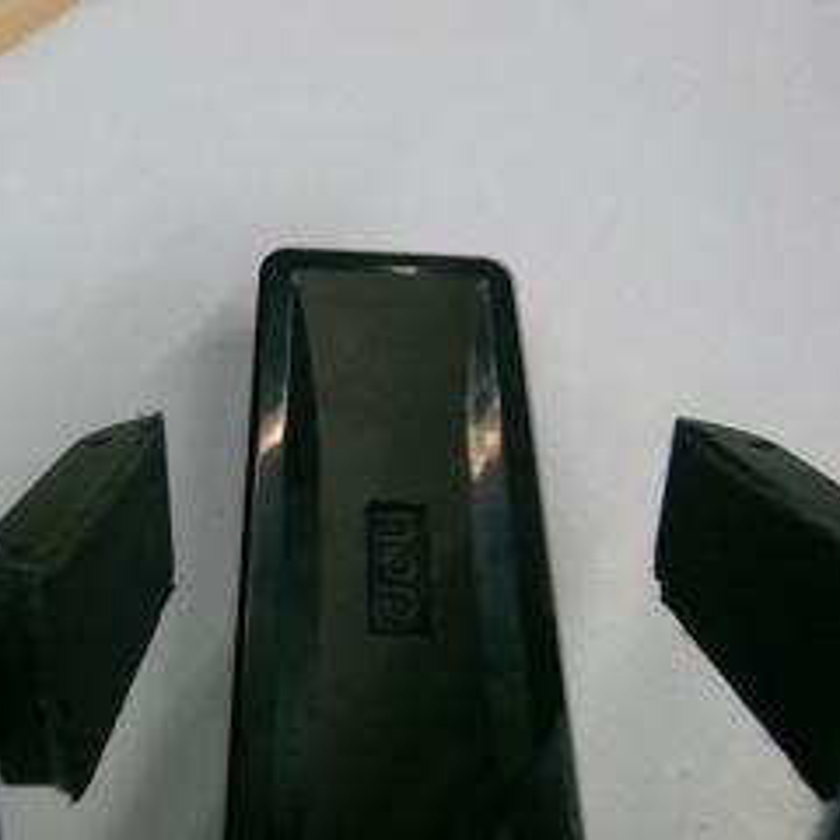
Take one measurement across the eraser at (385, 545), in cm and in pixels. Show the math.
Physical size ≈ 4.1 cm
Endpoints: (246, 545), (544, 545)
Size in pixels = 544 − 246 = 298 px
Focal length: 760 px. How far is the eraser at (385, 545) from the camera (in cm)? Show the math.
Depth = focal length × physical size ÷ size in pixels = 760 × 4.1 ÷ 298 = 10.5 cm
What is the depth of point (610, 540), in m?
0.155
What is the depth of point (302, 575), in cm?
10.2
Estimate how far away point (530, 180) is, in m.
0.199
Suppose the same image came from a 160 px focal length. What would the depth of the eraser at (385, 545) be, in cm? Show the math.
Depth = focal length × physical size ÷ size in pixels = 160 × 4.1 ÷ 298 = 2.2 cm
